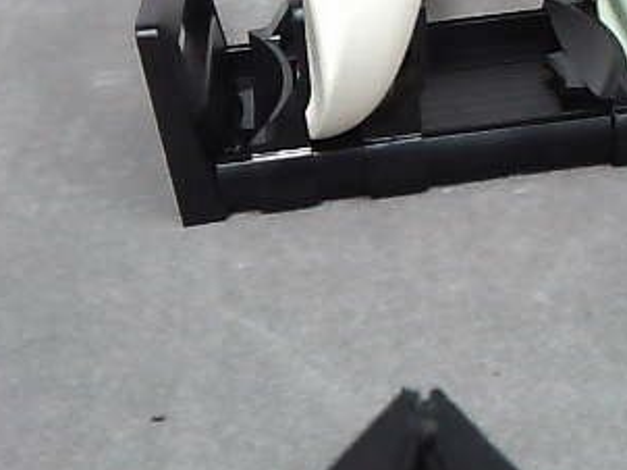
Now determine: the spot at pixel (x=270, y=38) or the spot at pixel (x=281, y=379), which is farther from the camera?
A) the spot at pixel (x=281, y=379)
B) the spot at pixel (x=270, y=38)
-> B) the spot at pixel (x=270, y=38)
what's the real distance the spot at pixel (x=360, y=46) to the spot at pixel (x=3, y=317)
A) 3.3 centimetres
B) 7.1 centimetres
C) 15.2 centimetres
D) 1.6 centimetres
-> C) 15.2 centimetres
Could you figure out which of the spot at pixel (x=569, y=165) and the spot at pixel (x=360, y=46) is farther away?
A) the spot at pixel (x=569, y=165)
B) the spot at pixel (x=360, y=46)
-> A) the spot at pixel (x=569, y=165)
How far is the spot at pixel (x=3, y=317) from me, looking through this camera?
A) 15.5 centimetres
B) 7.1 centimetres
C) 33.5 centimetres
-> C) 33.5 centimetres
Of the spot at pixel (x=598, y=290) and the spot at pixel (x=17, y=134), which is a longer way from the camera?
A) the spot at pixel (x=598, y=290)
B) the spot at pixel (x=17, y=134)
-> B) the spot at pixel (x=17, y=134)
